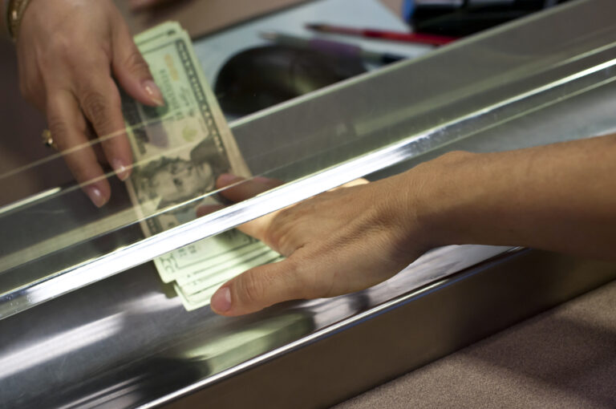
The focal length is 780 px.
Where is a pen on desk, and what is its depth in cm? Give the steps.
Pixel: (384, 34)
Endpoints: (305, 26), (455, 40)
Apparent span = sqrt((455 - 305)**2 + (40 - 26)**2) = 151 px
Physical span ~ 10.4 cm
Depth = focal length * physical span / apparent span = 780 * 10.4 / 151 = 53.7 cm
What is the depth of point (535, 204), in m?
0.354
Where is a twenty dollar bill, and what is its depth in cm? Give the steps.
Pixel: (185, 167)
Endpoints: (161, 25), (207, 301)
Apparent span = sqrt((207 - 161)**2 + (301 - 25)**2) = 280 px
Physical span ~ 14.8 cm
Depth = focal length * physical span / apparent span = 780 * 14.8 / 280 = 41.2 cm
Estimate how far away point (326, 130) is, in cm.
41.4
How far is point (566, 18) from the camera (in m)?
0.459
